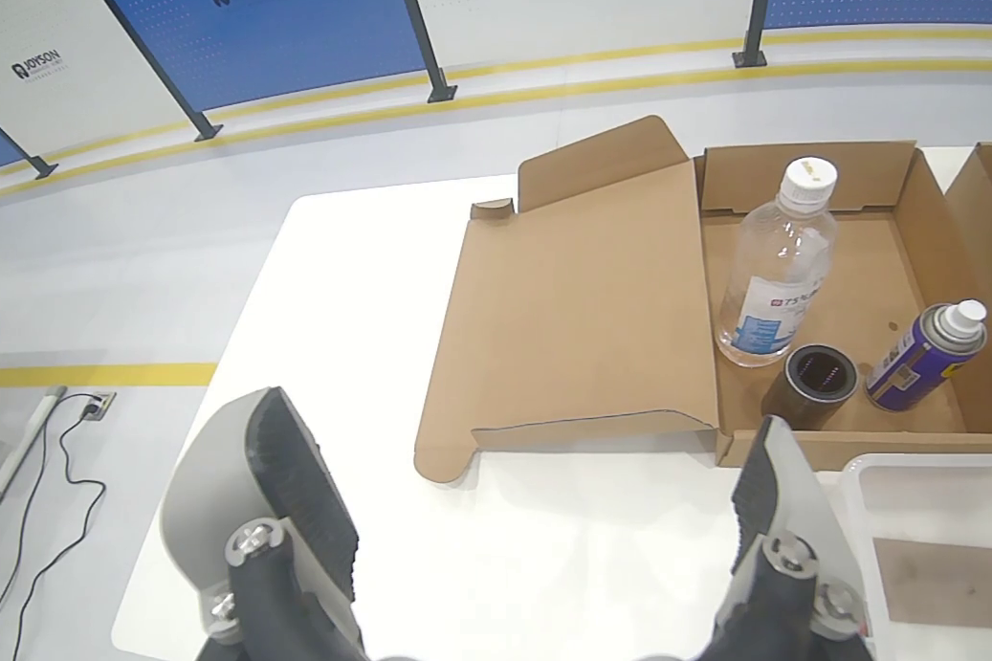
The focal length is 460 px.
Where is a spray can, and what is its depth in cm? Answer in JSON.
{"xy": [951, 333], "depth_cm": 29.4}
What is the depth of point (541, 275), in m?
0.484
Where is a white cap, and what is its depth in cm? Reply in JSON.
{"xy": [810, 179], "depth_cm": 27.1}
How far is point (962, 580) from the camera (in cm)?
31.1
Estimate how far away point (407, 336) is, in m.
0.506
